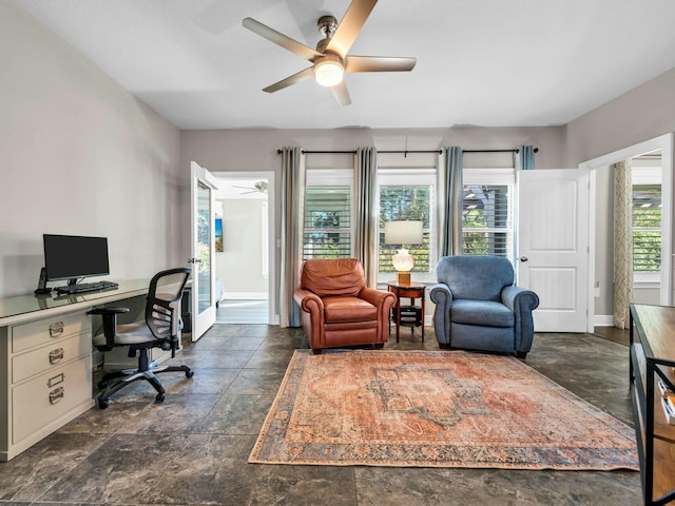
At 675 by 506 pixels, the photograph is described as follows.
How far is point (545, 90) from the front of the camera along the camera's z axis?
3158mm

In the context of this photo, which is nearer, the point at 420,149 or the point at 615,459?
the point at 615,459

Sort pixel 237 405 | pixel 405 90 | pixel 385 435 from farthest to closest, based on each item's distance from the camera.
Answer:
pixel 405 90 > pixel 237 405 > pixel 385 435

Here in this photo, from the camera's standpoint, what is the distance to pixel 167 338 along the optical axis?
2.27m

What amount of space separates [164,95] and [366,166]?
7.92 feet

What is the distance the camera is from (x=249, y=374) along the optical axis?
2.61m

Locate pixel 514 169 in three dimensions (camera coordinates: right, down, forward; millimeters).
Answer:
(2355, -1118, 4113)

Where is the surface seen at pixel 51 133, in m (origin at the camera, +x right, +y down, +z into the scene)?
(-2.14, -0.89, 2.31)

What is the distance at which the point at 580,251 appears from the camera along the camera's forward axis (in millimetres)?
3803

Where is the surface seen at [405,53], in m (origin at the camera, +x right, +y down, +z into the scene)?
(0.57, -1.67, 2.58)

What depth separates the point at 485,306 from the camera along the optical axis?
3133 millimetres

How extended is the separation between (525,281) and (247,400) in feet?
11.4

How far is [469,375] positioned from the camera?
2.55 meters

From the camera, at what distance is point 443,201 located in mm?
4066

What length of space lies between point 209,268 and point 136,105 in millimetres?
1983

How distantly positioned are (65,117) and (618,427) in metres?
4.38

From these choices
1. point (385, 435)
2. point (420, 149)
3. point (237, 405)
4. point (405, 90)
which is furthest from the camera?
point (420, 149)

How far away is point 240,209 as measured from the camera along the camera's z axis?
22.7ft

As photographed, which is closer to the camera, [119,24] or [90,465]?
[90,465]

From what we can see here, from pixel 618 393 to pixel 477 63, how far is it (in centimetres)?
285

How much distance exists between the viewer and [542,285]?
3.85m

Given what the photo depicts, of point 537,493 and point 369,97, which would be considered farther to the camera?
point 369,97

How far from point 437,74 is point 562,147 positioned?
244 cm
